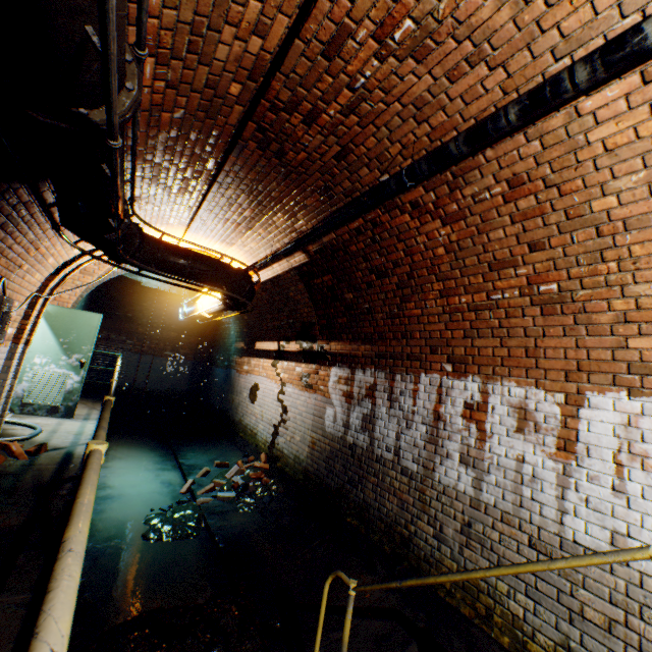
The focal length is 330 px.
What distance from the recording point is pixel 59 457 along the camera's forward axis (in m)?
4.32

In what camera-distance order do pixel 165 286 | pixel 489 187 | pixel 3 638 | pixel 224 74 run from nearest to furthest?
pixel 3 638, pixel 224 74, pixel 489 187, pixel 165 286

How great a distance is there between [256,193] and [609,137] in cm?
340

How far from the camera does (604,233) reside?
7.70 feet

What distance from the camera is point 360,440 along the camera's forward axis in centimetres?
473

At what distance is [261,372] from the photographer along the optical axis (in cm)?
849

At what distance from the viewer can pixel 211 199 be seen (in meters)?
4.47

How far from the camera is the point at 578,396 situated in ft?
8.56

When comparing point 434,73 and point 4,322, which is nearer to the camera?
point 434,73

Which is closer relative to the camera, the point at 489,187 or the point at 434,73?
the point at 434,73

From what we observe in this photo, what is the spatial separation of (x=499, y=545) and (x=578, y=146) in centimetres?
324

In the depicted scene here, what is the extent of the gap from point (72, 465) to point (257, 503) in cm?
289

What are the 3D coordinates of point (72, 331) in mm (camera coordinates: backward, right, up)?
(-6480, -5032, -111)

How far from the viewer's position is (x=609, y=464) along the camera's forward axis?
2.38 metres

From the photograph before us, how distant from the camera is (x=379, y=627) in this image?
10.5ft

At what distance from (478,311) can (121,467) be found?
304 inches

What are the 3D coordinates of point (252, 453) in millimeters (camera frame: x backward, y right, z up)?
(-7637, -1730, -2995)

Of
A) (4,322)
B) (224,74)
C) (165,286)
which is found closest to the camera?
(224,74)

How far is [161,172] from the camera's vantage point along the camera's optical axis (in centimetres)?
388

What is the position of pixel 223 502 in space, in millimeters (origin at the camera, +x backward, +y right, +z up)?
(-5801, -1822, -3145)

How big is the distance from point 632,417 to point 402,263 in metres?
2.48

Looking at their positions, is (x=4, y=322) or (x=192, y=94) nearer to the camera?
(x=192, y=94)

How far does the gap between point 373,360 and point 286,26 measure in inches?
147
